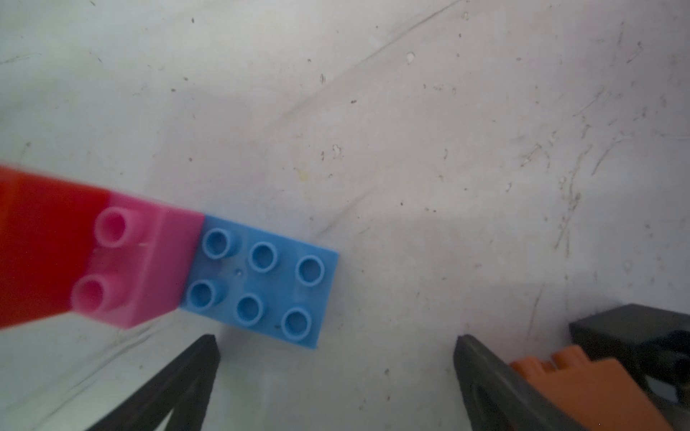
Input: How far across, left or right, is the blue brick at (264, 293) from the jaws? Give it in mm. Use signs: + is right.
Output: -25
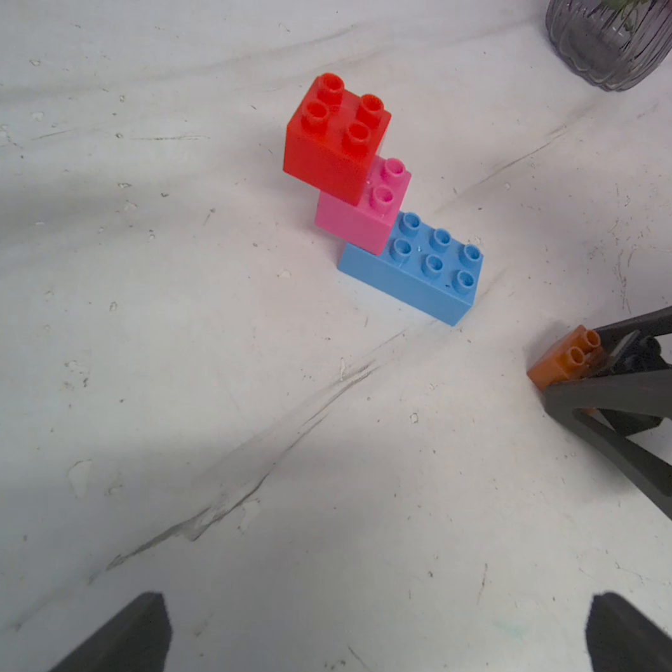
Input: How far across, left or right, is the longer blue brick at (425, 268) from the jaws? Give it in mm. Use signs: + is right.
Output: +19
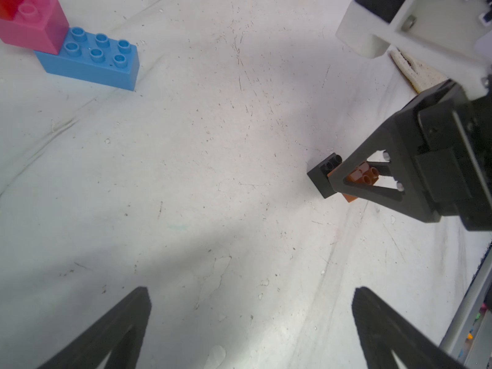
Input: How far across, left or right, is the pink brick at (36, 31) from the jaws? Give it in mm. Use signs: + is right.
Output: -146
